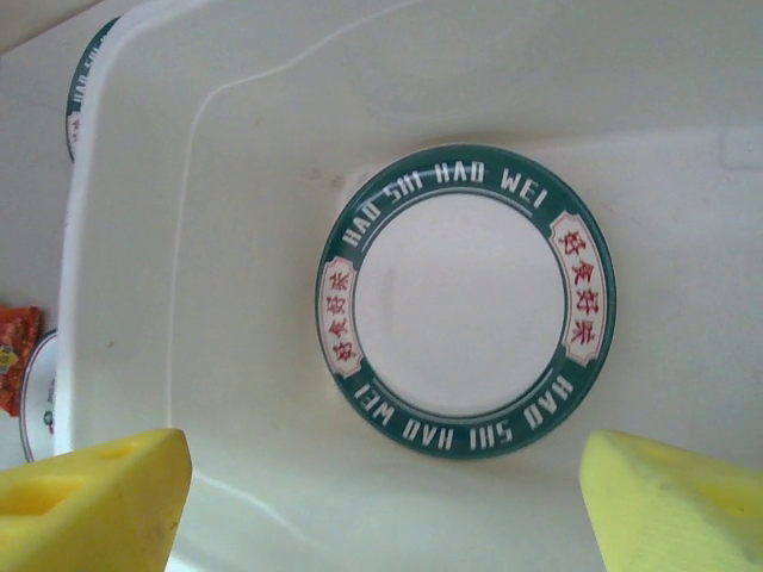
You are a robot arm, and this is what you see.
Query: Is the green-rimmed plate at pixel <465, 288> more than 400 mm wide, edge to edge?
Result: No
Query: which one is more distant the green-rimmed plate at pixel <465, 288> or the orange snack packet
Result: The orange snack packet
Query: How far from the camera would you say the plastic bin is?
Result: Roughly 257 mm
